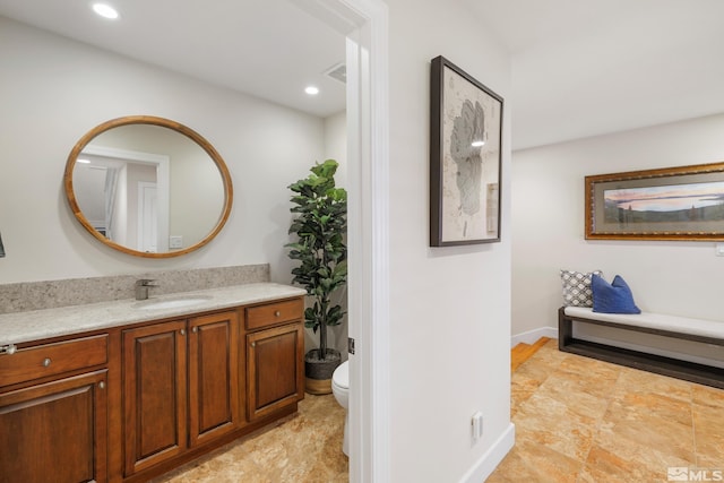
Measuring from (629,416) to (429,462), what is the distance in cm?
191

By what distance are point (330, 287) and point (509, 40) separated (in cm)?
203

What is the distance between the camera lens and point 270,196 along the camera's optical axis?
2.79 meters

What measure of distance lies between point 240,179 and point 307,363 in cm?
164

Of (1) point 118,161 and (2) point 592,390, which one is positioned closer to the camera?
(1) point 118,161

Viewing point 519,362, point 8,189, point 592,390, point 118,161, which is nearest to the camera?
point 8,189

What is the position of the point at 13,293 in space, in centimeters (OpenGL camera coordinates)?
(-185, -28, -170)

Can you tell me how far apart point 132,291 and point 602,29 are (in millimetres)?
3167

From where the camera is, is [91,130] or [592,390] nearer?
[91,130]

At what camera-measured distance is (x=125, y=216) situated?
2109mm

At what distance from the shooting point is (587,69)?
84.6 inches

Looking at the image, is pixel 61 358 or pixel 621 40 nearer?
pixel 61 358

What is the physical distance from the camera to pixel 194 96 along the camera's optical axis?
2.36m

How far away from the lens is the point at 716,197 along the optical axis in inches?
117

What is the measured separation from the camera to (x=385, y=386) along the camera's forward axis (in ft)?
3.74

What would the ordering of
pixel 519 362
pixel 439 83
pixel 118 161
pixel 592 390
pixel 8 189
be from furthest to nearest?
pixel 519 362
pixel 592 390
pixel 118 161
pixel 8 189
pixel 439 83

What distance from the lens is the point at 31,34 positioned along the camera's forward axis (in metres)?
1.75

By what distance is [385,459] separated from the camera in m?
1.14

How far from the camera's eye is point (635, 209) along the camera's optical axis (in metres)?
3.40

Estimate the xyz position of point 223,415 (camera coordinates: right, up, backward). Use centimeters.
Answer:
(-85, -107, -197)

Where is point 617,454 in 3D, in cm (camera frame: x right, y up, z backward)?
(151, -126, -190)

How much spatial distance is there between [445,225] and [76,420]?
1870 millimetres

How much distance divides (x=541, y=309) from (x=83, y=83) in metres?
4.89
